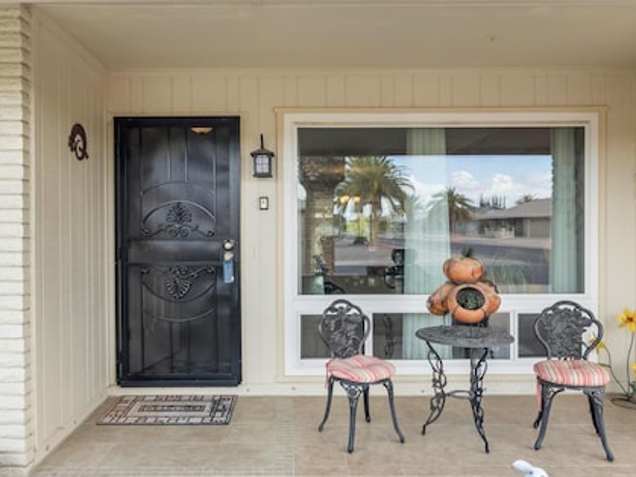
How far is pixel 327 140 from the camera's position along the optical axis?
393cm

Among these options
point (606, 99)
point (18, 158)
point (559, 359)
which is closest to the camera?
point (18, 158)

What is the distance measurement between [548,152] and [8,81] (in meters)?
3.78

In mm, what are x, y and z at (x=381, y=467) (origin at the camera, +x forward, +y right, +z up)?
(2668, 332, -1211)

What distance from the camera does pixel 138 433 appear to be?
305 centimetres

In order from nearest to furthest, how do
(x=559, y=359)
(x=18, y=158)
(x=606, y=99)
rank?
1. (x=18, y=158)
2. (x=559, y=359)
3. (x=606, y=99)

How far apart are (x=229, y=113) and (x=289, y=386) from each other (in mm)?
2162

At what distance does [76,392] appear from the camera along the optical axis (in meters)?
3.16

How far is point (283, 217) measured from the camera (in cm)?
385

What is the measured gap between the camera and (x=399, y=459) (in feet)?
9.07

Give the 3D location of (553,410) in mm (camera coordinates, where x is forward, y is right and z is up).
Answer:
(3578, 1627, -1198)

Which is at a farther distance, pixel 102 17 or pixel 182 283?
pixel 182 283

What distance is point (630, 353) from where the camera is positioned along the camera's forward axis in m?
3.99

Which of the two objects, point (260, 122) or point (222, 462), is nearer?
point (222, 462)

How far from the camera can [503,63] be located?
375 centimetres

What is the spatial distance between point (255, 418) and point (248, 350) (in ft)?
2.03

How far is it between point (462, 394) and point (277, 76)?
9.14ft

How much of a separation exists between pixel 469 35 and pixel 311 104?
123cm

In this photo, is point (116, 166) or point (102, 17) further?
point (116, 166)

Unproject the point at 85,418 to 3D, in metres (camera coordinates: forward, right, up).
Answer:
(3.27, -1.57, -1.21)

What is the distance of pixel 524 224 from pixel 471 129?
867 millimetres

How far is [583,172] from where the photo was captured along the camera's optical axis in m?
4.05

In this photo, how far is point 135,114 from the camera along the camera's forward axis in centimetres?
375
